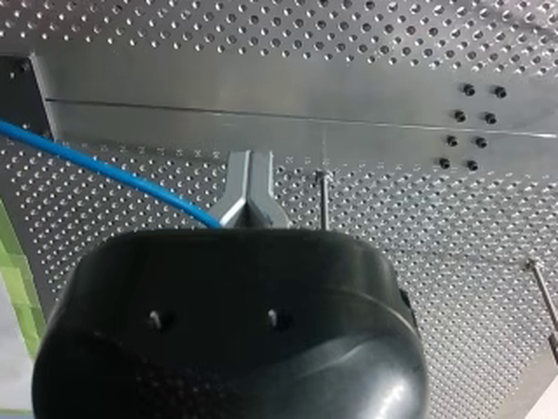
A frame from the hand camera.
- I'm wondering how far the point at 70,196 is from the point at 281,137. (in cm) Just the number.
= 26.5
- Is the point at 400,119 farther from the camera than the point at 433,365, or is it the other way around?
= point at 433,365
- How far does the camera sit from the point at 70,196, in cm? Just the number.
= 62.9
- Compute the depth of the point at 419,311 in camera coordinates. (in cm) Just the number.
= 75.2
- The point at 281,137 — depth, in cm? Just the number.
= 55.5
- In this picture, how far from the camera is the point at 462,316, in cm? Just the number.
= 75.6
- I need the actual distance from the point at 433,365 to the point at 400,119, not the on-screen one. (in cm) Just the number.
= 47.8
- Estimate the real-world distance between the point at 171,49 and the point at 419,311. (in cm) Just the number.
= 49.2
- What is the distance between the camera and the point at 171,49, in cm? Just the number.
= 49.2
